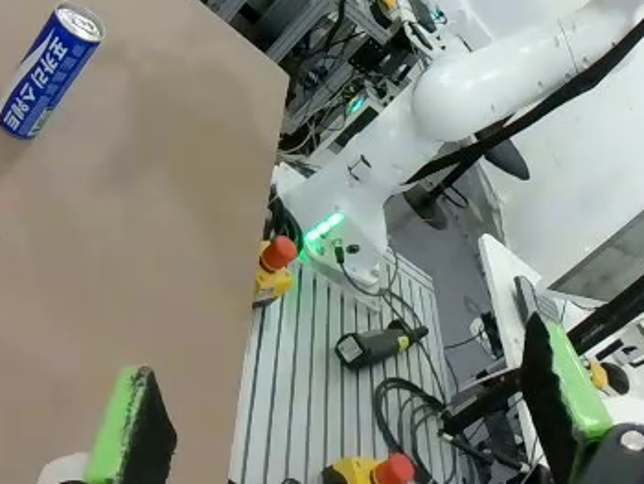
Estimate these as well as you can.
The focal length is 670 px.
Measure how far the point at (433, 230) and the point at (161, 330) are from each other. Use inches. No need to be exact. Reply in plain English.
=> The point at (433, 230) and the point at (161, 330) sit about 129 inches from each other.
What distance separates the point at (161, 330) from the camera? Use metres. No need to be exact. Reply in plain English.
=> The camera is separated from the point at (161, 330) by 0.58 metres.
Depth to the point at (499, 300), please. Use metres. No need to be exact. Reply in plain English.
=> The camera sees the point at (499, 300) at a depth of 1.29 metres.
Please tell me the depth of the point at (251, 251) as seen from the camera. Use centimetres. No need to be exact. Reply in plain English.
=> The point at (251, 251) appears at a camera distance of 75 centimetres.
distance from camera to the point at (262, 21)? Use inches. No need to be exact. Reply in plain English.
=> The distance between the lens and the point at (262, 21) is 111 inches.
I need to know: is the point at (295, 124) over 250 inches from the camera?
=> no
